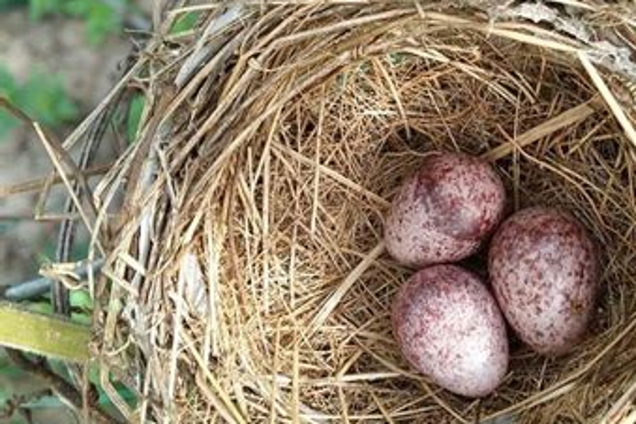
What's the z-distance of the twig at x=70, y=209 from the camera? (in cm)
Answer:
Somewhere near 29.6 centimetres.
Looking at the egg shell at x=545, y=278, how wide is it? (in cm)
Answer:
Best guess: 1.7 centimetres.
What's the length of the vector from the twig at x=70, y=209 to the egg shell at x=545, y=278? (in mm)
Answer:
roughly 77 millimetres
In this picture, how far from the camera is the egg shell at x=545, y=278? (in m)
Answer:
Somewhere near 0.303 metres.
